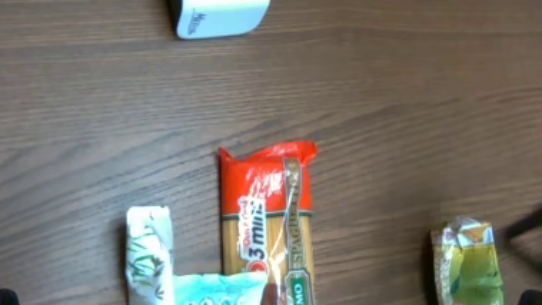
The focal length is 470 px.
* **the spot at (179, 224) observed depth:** 414 mm.
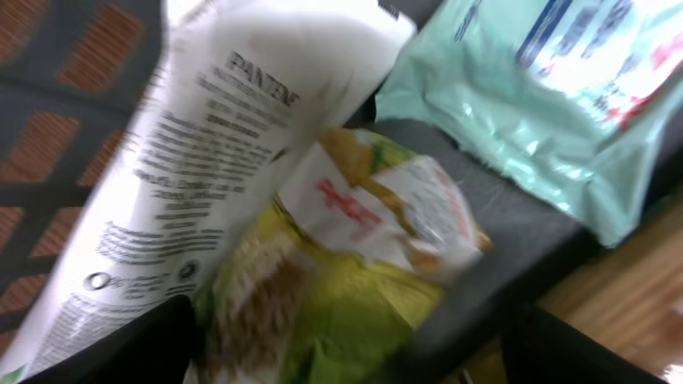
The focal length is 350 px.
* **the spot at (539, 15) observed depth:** 89 mm.
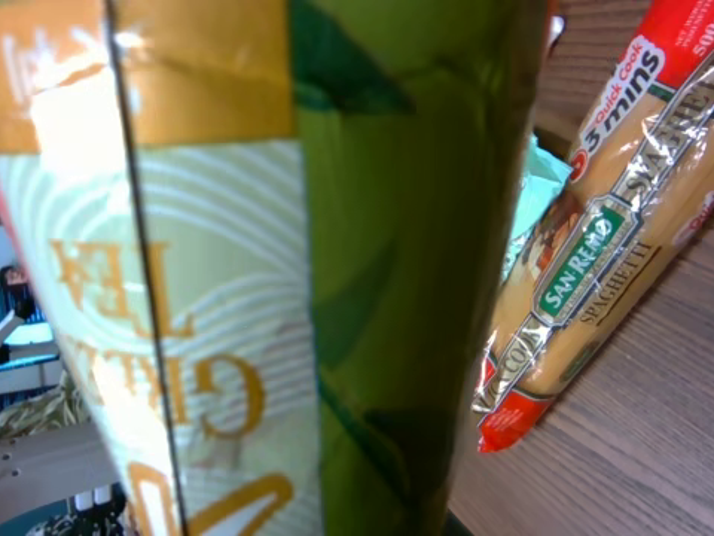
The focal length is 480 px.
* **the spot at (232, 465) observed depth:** 59 mm.
